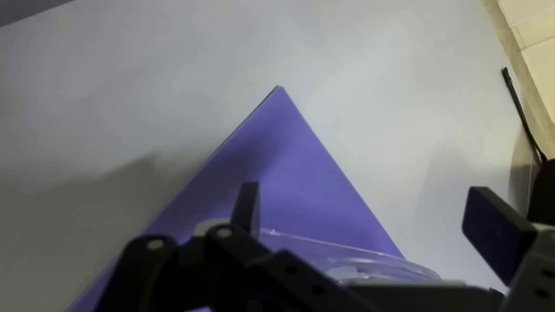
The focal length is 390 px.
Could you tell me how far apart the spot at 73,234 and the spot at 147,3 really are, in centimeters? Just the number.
14
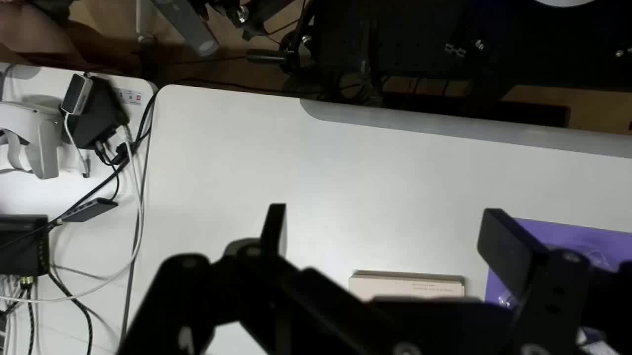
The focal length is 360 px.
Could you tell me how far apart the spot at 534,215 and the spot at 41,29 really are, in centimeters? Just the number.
125
